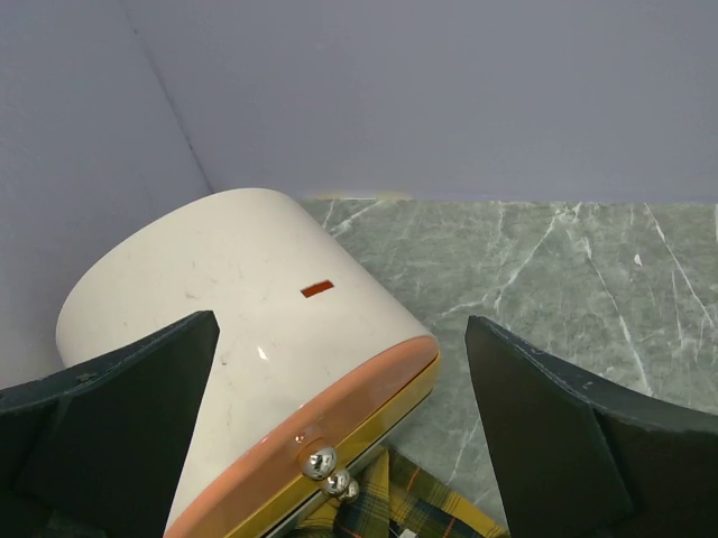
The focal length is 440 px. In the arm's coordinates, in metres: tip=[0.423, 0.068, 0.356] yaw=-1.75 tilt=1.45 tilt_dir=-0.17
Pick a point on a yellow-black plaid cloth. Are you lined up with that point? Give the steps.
Yellow-black plaid cloth: at (399, 499)
Going straight down, the gripper lands at: (358, 424)
Gap right in the image ≈ 0.031 m
Gap up in the image ≈ -0.026 m
Image right, in the arm's axes = (cos(yaw), sin(yaw)) = (cos(-1.75), sin(-1.75)) = (-0.178, -0.984)
Image up, in the arm's axes = (-sin(yaw), cos(yaw)) = (0.984, -0.178)
Move = gap right × image right + gap up × image up = 0.031 × (-0.178, -0.984) + (-0.026) × (0.984, -0.178) = (-0.031, -0.026) m
New position = tip + move = (0.423, 0.068) + (-0.031, -0.026) = (0.392, 0.042) m
Length of the move = √((-0.031)² + (-0.026)²) = 0.040 m
Lined up (within 0.02 m)? 0.040 ≥ 0.02, so no
